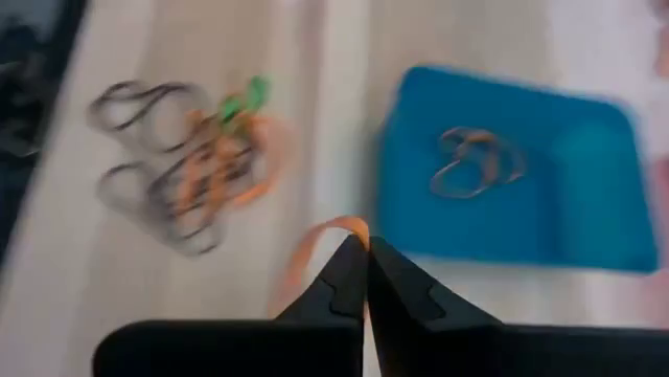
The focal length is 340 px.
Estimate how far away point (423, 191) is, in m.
0.271
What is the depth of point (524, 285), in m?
0.269
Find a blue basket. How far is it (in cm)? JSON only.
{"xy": [566, 218], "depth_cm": 28.8}
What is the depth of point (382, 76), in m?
0.295
